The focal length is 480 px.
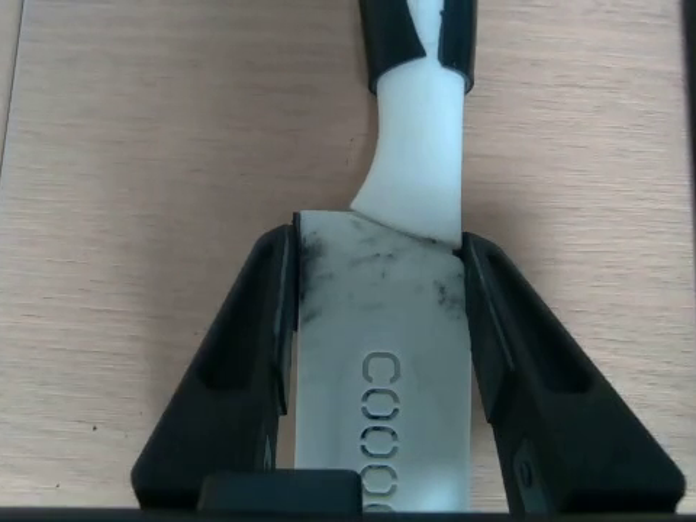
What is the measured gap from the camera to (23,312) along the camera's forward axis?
0.14 metres

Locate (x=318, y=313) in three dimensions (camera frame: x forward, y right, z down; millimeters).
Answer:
(123, -8, 14)

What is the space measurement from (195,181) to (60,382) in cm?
7.3

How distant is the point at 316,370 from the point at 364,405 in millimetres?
15

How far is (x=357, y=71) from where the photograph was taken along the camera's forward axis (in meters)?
0.16

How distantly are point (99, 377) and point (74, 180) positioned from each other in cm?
6.3

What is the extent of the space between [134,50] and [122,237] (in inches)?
2.50

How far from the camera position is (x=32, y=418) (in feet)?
0.46

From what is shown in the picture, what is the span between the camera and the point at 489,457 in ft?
0.43

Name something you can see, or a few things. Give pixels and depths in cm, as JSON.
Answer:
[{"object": "knife", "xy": [412, 203], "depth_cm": 13.1}]

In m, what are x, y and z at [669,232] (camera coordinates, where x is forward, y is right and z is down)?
(0.157, 0.107, -0.009)

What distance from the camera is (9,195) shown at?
148 mm

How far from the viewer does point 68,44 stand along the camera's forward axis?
0.15m

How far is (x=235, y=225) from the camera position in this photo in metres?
0.15

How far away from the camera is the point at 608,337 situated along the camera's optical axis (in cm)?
15.2

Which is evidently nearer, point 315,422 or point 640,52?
point 315,422
